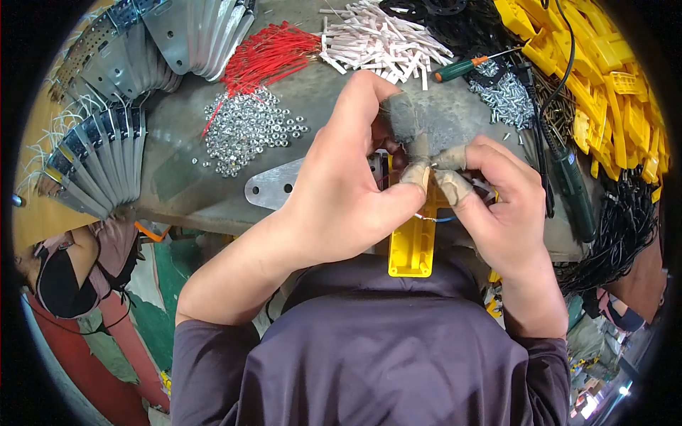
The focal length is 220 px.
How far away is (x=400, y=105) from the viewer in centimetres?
10.0

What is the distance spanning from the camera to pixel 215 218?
0.731 feet

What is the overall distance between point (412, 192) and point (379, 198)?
0.020 meters

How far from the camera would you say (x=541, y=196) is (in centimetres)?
9.1

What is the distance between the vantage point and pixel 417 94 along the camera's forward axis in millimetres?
194

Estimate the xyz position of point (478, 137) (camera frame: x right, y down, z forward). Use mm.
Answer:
(93, -59, 124)

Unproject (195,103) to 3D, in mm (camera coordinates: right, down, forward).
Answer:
(-187, -148, 194)

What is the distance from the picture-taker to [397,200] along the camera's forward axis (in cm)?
12.1

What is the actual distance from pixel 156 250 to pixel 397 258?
164.1 cm

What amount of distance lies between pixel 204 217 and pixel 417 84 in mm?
286

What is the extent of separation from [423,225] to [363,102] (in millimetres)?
147

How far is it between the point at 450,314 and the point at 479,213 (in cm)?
10.5

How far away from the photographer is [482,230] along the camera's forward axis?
0.415 feet

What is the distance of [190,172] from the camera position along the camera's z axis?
210 millimetres

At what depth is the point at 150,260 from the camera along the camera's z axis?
109.7 centimetres

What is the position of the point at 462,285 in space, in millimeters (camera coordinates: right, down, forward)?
(163, 88, 262)

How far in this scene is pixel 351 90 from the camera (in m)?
0.093
